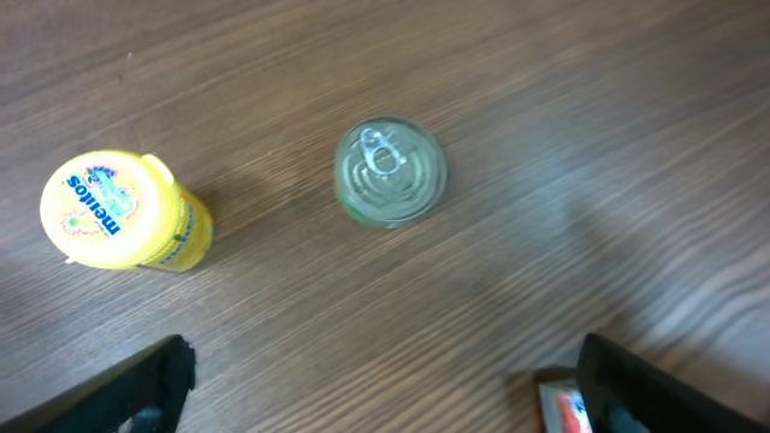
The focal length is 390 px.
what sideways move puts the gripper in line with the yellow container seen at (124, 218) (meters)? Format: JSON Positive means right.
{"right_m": -0.117}
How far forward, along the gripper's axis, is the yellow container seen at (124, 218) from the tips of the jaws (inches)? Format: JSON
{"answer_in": 3.3}
